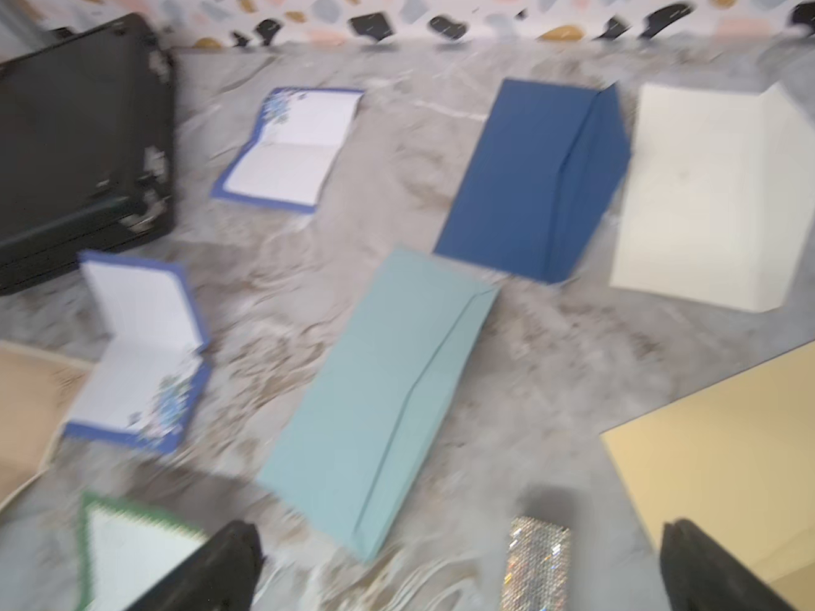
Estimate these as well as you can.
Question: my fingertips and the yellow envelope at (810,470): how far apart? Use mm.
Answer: Roughly 295 mm.

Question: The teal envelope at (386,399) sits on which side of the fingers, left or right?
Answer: My answer: left.

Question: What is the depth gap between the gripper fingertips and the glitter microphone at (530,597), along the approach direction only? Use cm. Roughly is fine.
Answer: Something like 8 cm.

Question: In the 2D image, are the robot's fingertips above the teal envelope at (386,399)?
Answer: No.

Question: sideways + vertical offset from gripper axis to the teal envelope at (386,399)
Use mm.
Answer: The alignment correction needed for the teal envelope at (386,399) in the end effector's frame is 65 mm to the left and 129 mm down.

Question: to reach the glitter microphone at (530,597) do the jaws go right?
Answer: Yes

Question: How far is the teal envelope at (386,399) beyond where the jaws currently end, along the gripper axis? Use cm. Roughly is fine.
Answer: 21 cm.

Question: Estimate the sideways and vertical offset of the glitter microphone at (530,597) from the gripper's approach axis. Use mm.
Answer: Move the gripper 38 mm to the right and 163 mm down.

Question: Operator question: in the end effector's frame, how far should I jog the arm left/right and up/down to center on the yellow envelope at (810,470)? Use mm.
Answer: To center the yellow envelope at (810,470) on the tool axis, the gripper moves 227 mm to the right and 126 mm down.

